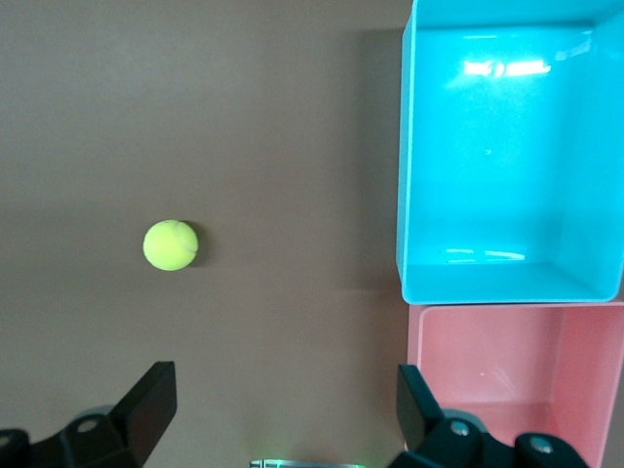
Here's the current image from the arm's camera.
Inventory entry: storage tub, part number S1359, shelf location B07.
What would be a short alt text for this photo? Robot gripper above a tennis ball and two plastic bins
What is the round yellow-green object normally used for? Playing tennis
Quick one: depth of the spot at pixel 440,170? 19.3 inches.
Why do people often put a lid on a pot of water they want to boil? To trap heat so it boils faster
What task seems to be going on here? Probably sorting an item into a container
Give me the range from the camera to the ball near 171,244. 19.0 inches.
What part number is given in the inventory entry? S1359
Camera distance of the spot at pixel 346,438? 24.1 inches.
